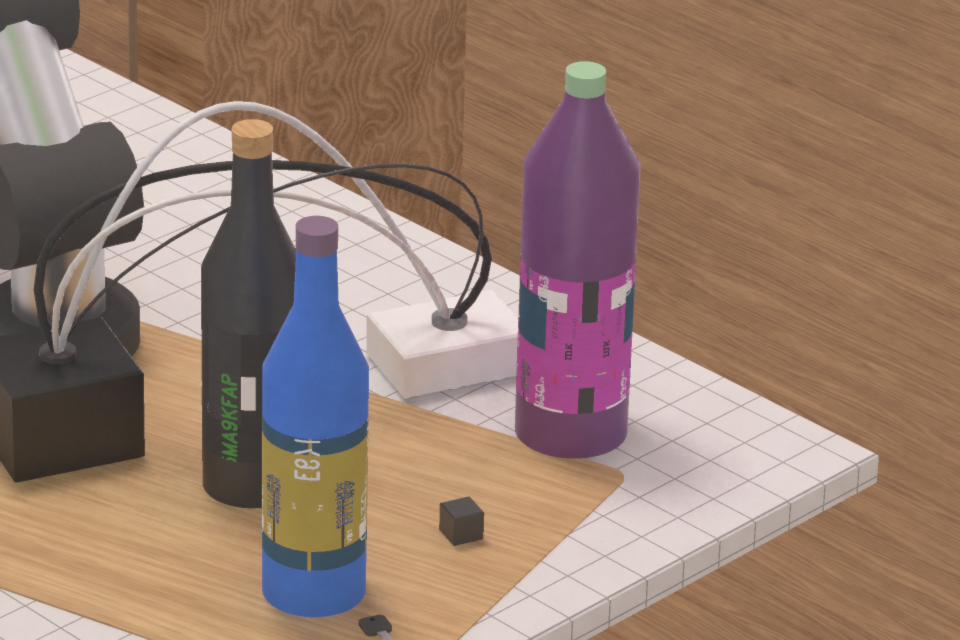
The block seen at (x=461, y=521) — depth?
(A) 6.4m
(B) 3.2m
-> B
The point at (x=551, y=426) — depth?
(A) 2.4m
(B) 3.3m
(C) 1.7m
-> B
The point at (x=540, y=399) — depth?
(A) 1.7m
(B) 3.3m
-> B
